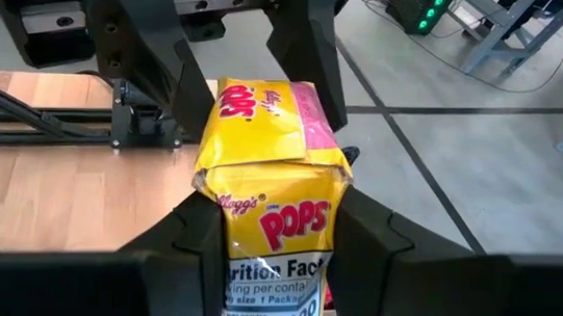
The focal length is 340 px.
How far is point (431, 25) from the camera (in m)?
3.280
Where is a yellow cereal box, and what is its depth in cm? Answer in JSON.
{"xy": [273, 169], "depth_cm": 8.2}
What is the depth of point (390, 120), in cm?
227.3
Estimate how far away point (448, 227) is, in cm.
175.6
